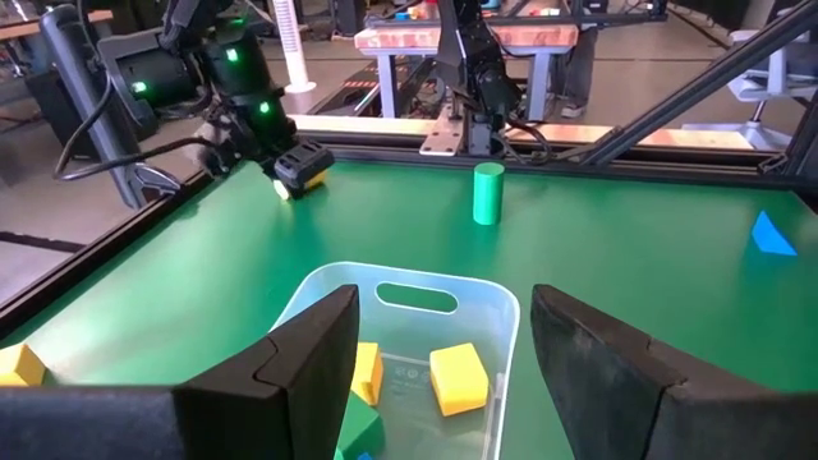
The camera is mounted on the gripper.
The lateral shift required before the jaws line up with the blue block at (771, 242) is 32 cm to the right.
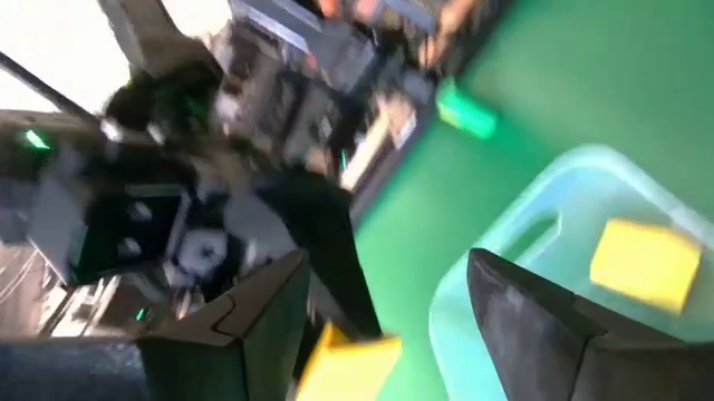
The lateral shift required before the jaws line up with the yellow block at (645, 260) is 13 cm to the right.
